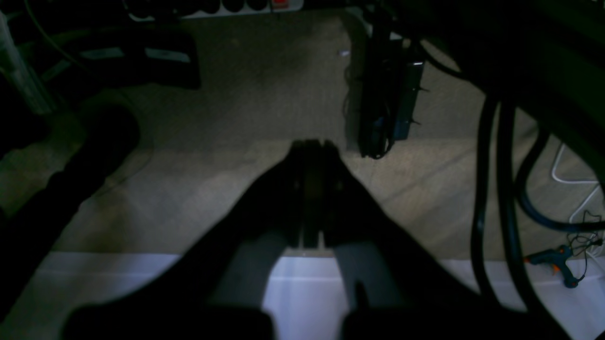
Question: Do you think the spot at pixel (31, 323) or the spot at pixel (342, 62) is closer to the camera?
Answer: spot at pixel (342, 62)

Question: how far away is the spot at pixel (530, 244) from the spot at pixel (563, 62)
I need it in m. Roughly is fine. Just the number.
Answer: 1.06

Question: Tell me if the spot at pixel (530, 244) is farther away than the spot at pixel (562, 22). True or false?
Answer: True

Question: Which is at a greater distance from the camera, the spot at pixel (154, 215) or the spot at pixel (563, 62)?
Answer: spot at pixel (154, 215)

Question: Range to the spot at pixel (173, 131)? I need it in m. Roughly is fine. Just the number.
Answer: 0.65

Question: Distance of the spot at pixel (31, 323) relative to the spot at pixel (154, 215)? I need it in m. Roughly is fine. Just the number.
Answer: 0.49

